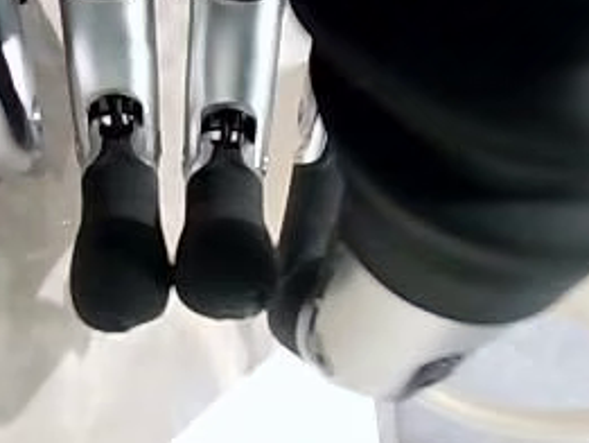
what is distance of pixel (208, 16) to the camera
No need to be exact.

12 centimetres.

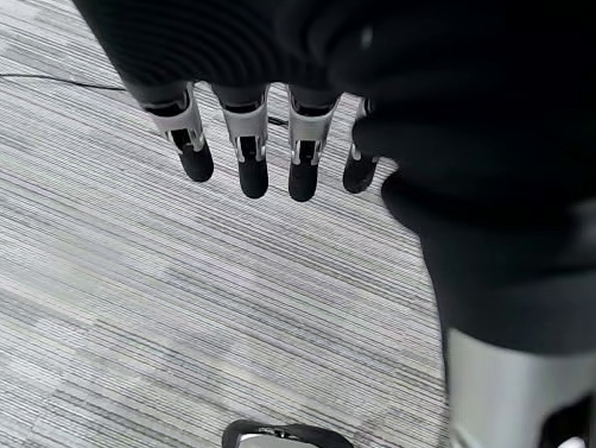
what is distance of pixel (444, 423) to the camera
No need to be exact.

54 centimetres.

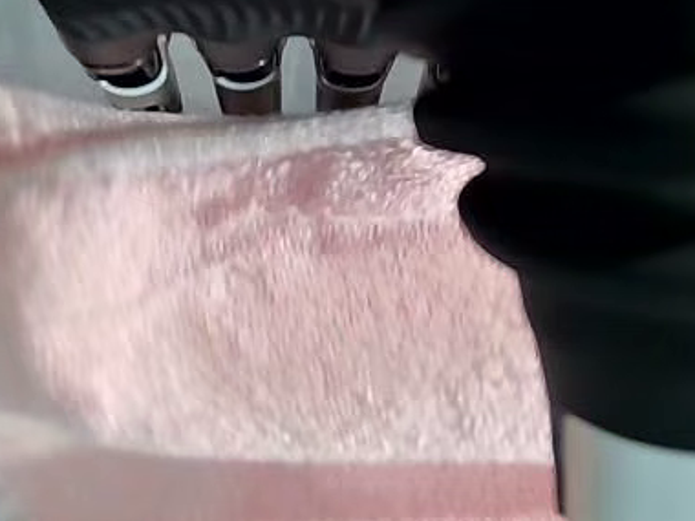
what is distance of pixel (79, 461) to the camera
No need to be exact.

20 centimetres.

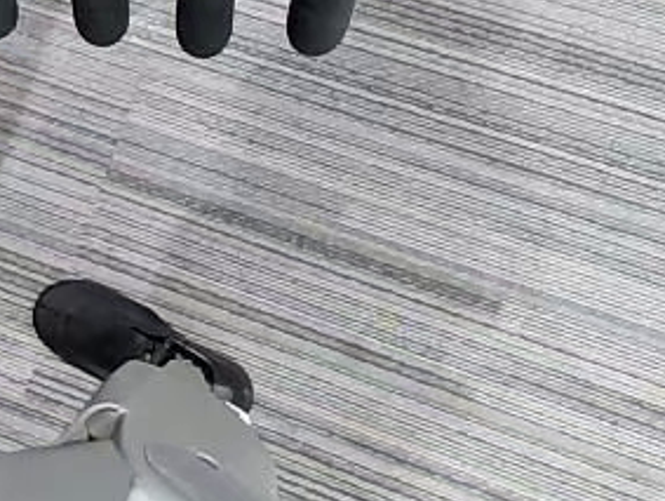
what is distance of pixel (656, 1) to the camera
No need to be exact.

67 centimetres.

